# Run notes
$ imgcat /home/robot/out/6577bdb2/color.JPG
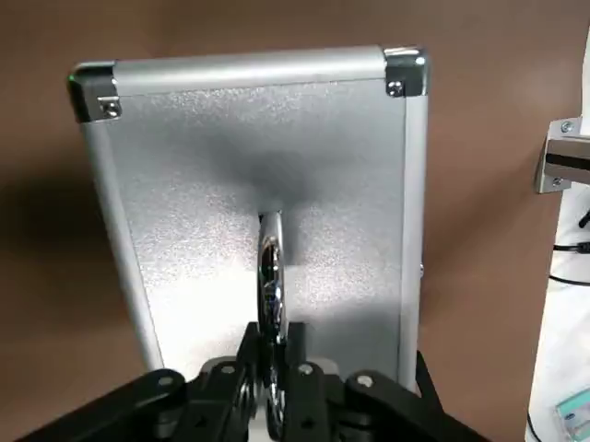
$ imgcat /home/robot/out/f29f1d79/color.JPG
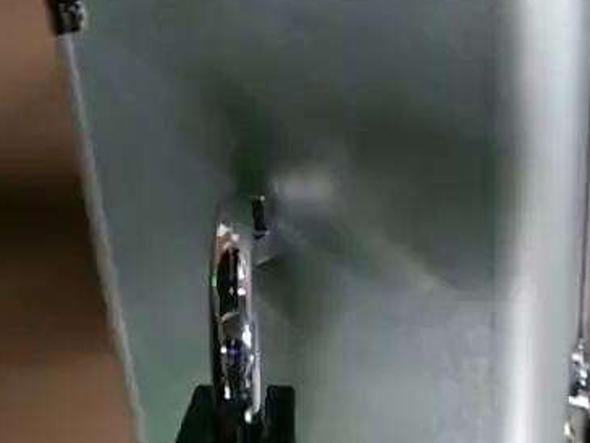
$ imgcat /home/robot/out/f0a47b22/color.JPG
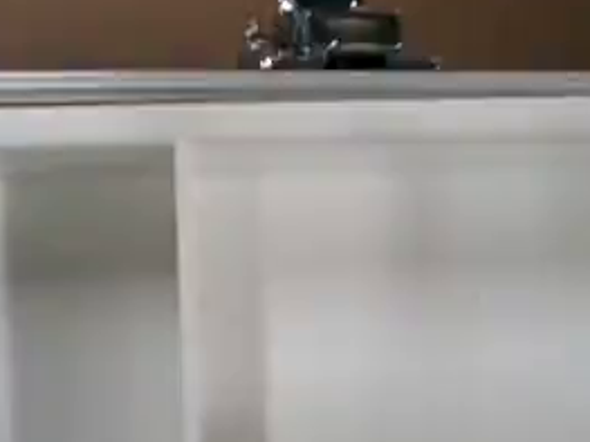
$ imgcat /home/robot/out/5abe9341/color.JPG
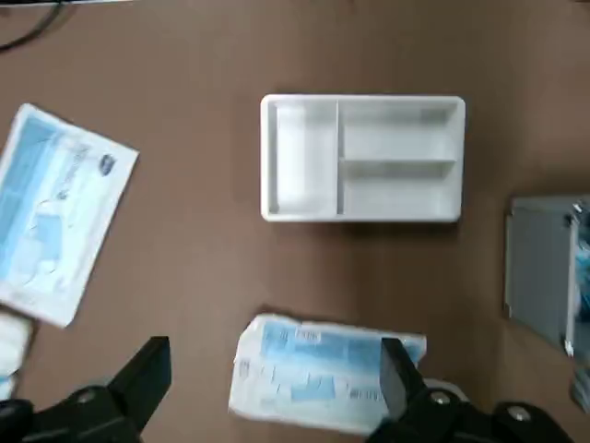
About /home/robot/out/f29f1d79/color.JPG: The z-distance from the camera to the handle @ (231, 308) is 15.0 cm.
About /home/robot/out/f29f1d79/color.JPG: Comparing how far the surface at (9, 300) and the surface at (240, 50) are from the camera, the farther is the surface at (9, 300).
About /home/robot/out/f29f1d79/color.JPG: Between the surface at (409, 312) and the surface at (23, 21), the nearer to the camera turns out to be the surface at (409, 312).
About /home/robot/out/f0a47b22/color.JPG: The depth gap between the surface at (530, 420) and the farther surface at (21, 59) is 7.5 cm.
